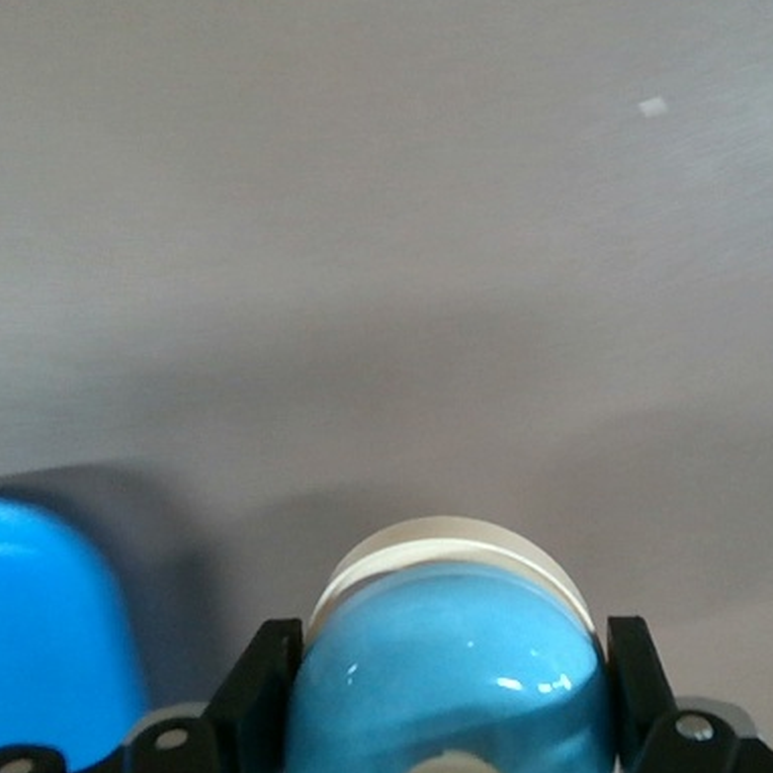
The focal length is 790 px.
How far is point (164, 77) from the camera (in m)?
0.227
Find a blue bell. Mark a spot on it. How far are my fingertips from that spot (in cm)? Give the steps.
Where the fingertips would meet: pixel (452, 650), depth ≈ 16.4 cm
Blue bell: pixel (450, 697), depth ≈ 12.0 cm
Forward = object depth - fingertip depth = 12.0 - 16.4 = -4.4 cm
Right of the fingertips ≈ 0.2 cm
Down from the fingertips ≈ -0.9 cm
Total distance = √(forward² + right² + down²) = √((-4.4)² + 0.2² + (-0.9)²) = 4.5 cm
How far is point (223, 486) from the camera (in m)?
0.242
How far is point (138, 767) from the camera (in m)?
0.106
